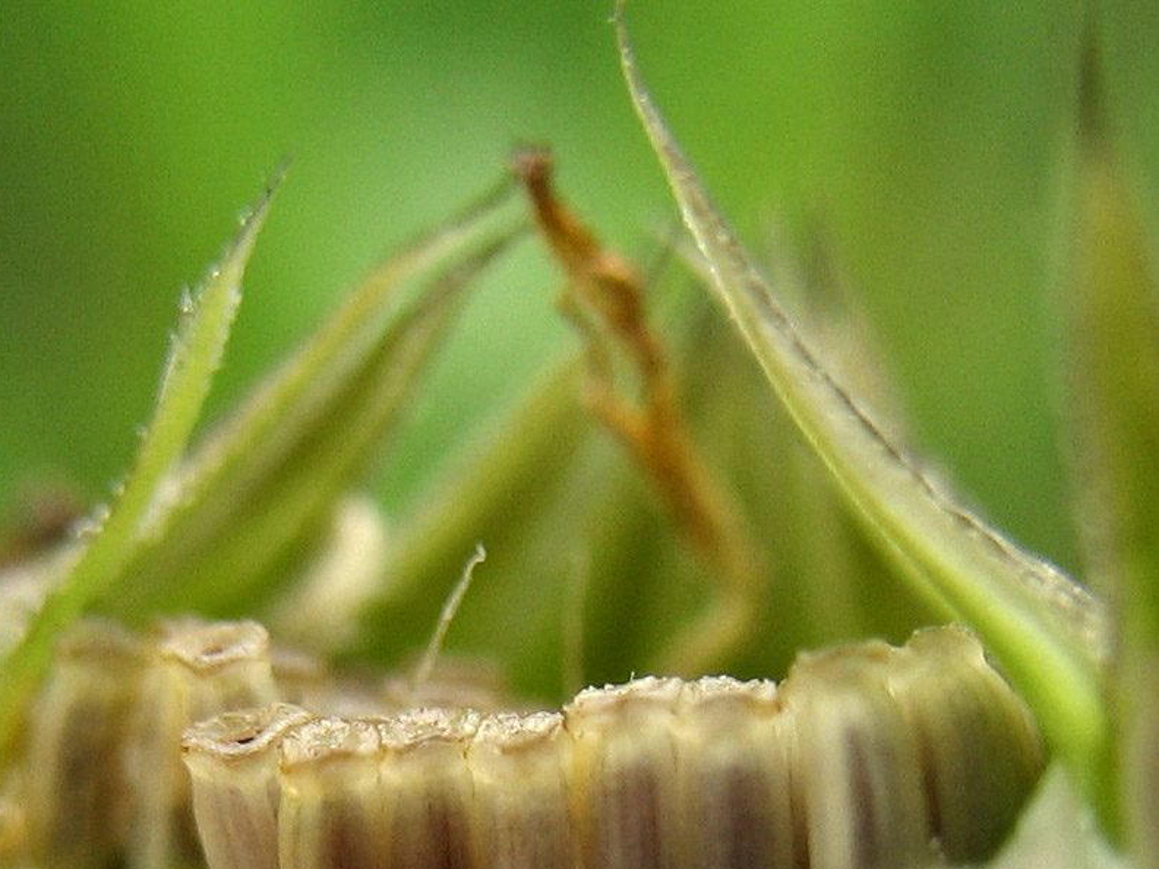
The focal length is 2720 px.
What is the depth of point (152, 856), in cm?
3.4
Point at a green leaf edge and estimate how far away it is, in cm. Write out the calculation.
Pixel: (906, 498)
Edges: (613, 18), (1111, 825)
Size in the image = √((1111 − 613)² + (825 − 18)²) = 948 px
Real size ≈ 1.0 cm
Depth = focal length × real size ÷ size in the image = 2720 × 1.0 ÷ 948 = 2.9 cm
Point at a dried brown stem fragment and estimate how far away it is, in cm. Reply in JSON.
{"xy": [646, 413], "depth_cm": 3.7}
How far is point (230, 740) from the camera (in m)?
0.031
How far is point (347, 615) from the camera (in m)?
0.039
